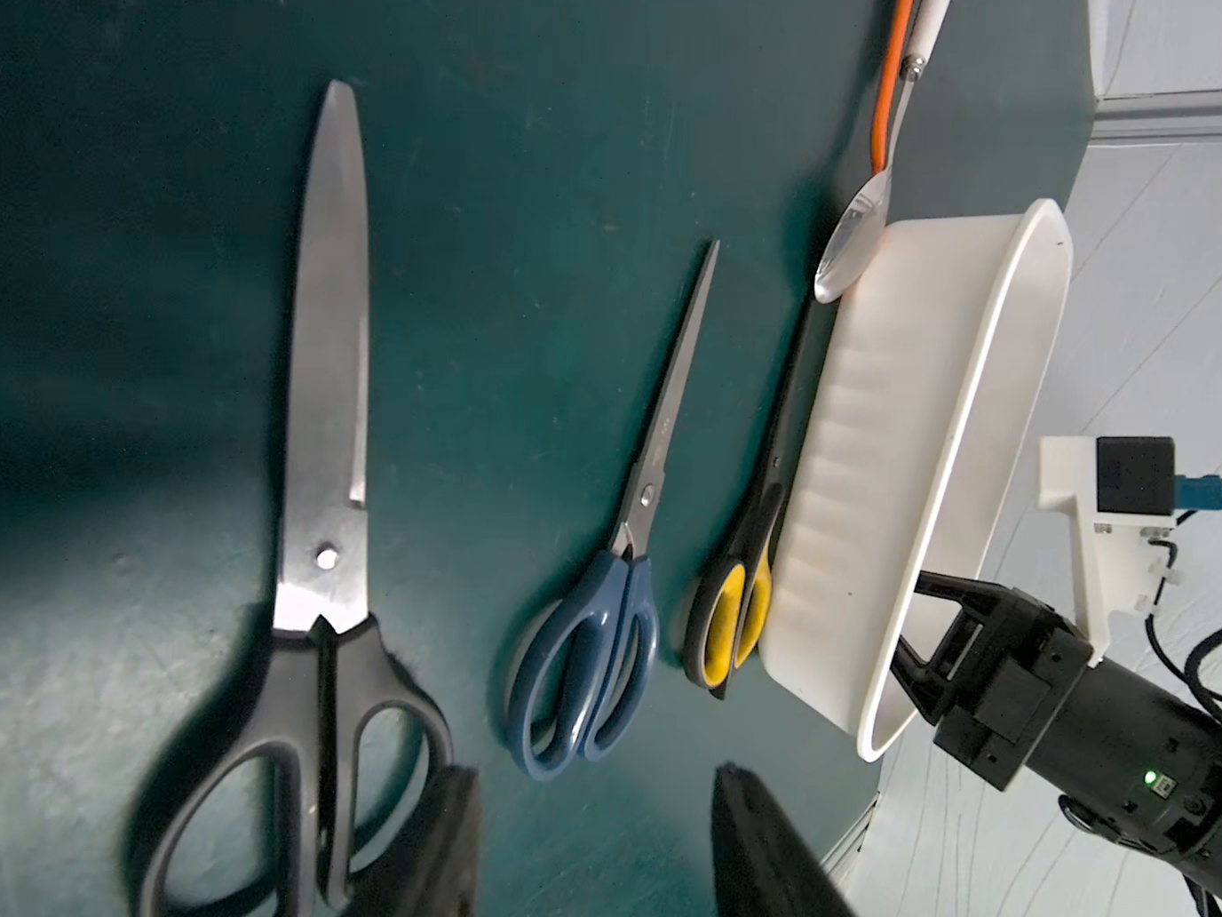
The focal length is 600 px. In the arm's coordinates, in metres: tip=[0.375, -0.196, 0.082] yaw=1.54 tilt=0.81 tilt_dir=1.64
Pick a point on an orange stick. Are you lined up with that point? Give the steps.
Orange stick: pixel (893, 68)
Where the gripper would land if lowered straight down: (382, 612)
Error right in the picture ~ 0.223 m
Error up in the picture ~ 0.127 m
Picture right, in the arm's axes = (cos(yaw), sin(yaw)) = (cos(1.54), sin(1.54)) = (0.031, 1.000)
Picture up, in the arm's axes = (-sin(yaw), cos(yaw)) = (-1.000, 0.031)
Move = error right * picture right + error up * picture up = 0.223 * (0.031, 1.000) + 0.127 * (-1.000, 0.031) = (-0.120, 0.227) m
Target = tip + move = (0.375, -0.196) + (-0.120, 0.227) = (0.255, 0.031) m
Length of the move = sqrt((-0.120)**2 + 0.227**2) = 0.257 m
Lined up (within 0.02 m)? 0.257 >= 0.02, so no
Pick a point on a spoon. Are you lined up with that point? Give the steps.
Spoon: pixel (857, 235)
Where the gripper would land if lowered straight down: (382, 612)
Error right in the picture ~ 0.210 m
Error up in the picture ~ 0.071 m
Picture right, in the arm's axes = (cos(yaw), sin(yaw)) = (cos(1.54), sin(1.54)) = (0.031, 1.000)
Picture up, in the arm's axes = (-sin(yaw), cos(yaw)) = (-1.000, 0.031)
Move = error right * picture right + error up * picture up = 0.210 * (0.031, 1.000) + 0.071 * (-1.000, 0.031) = (-0.064, 0.212) m
Target = tip + move = (0.375, -0.196) + (-0.064, 0.212) = (0.311, 0.016) m
Length of the move = sqrt((-0.064)**2 + 0.212**2) = 0.221 m
Lined up (within 0.02 m)? 0.221 >= 0.02, so no
